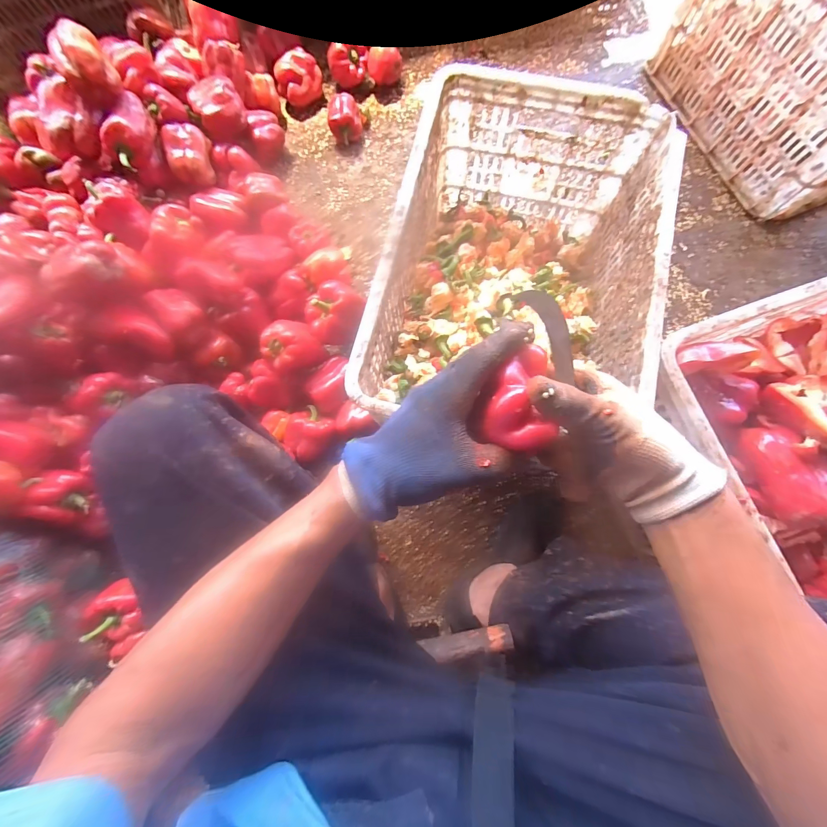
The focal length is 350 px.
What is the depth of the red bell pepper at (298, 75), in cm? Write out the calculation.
Edges: (298, 47), (298, 110)
True size: about 15.4 cm
Size in the image = 110 - 47 = 63 px
Distance = focal length * true size / size in the image = 350 * 15.4 / 63 = 85.6 cm
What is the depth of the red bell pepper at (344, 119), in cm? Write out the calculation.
Edges: (344, 92), (344, 146)
True size: about 13.1 cm
Size in the image = 146 - 92 = 54 px
Distance = focal length * true size / size in the image = 350 * 13.1 / 54 = 84.9 cm
